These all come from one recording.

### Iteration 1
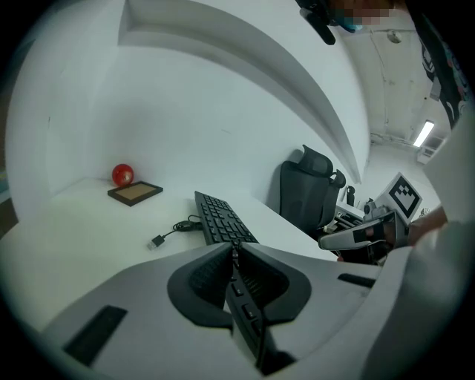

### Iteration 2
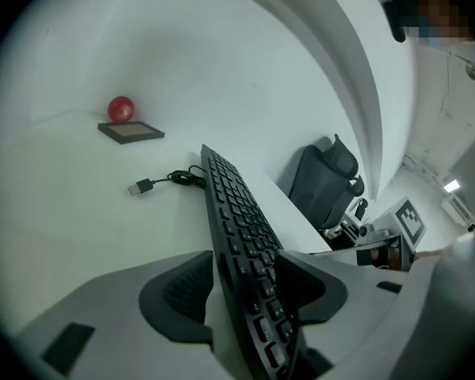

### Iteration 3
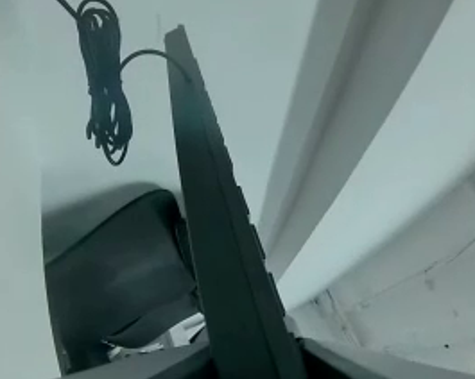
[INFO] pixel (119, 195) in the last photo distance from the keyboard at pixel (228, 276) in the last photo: 60.7 cm.
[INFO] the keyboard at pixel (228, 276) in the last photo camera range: 10.1 cm.
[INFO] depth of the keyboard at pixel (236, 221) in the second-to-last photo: 12.9 cm.
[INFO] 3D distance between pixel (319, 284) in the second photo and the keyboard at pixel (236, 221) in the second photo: 9.6 cm.
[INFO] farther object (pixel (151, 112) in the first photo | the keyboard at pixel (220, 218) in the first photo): Pixel (151, 112) in the first photo.
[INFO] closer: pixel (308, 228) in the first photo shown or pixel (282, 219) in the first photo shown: Pixel (282, 219) in the first photo shown.
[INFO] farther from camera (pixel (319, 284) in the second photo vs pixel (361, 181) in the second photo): Pixel (361, 181) in the second photo.
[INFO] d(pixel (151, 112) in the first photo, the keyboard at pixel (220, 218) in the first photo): 46.8 cm.
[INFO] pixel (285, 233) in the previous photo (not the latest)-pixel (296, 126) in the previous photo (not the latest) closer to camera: Pixel (285, 233) in the previous photo (not the latest).
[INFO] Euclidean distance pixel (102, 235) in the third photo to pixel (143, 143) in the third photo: 26.7 cm.
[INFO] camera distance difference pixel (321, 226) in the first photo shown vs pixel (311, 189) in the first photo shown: 25.4 cm.
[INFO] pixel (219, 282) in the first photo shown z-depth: 7.7 cm.
